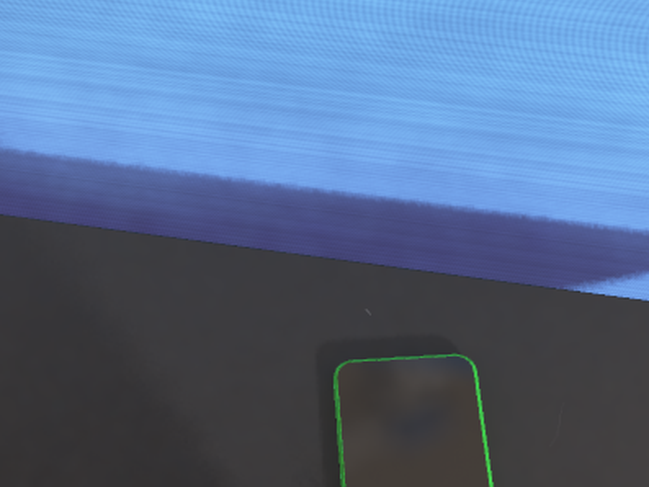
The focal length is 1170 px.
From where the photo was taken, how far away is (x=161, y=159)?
0.708 m

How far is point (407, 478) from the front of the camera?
56.9 centimetres

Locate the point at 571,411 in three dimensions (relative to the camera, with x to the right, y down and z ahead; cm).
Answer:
(12.6, 8.5, 59.5)

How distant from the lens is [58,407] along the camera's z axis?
23.51 inches

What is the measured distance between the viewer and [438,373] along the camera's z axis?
0.597 m

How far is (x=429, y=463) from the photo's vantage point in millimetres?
573

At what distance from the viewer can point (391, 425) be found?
58.3cm

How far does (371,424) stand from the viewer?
0.583 m

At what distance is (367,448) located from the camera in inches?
22.71

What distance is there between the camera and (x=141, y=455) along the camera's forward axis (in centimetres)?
58.4

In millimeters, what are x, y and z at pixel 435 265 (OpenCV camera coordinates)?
(73, 14, 767)

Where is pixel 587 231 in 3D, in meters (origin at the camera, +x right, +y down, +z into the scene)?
(0.158, -0.007, 0.704)
